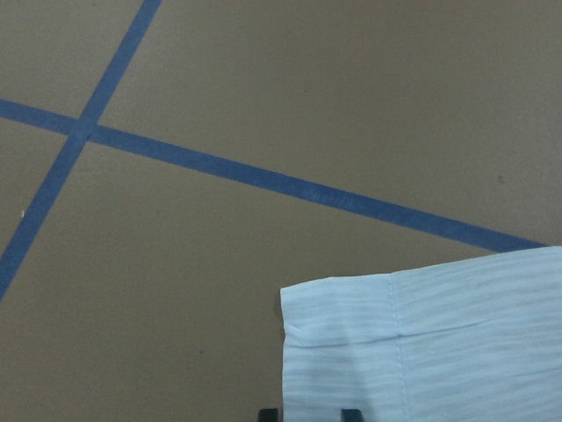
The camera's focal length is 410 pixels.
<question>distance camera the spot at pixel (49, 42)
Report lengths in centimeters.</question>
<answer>23.0 centimeters</answer>
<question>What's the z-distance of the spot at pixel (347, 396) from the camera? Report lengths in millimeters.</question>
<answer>164 millimeters</answer>
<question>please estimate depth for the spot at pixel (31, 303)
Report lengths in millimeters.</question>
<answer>178 millimeters</answer>
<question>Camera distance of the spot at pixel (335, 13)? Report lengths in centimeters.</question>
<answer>24.0 centimeters</answer>
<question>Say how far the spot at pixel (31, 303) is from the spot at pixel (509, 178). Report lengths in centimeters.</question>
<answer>23.1 centimeters</answer>
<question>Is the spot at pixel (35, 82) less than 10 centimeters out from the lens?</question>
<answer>no</answer>
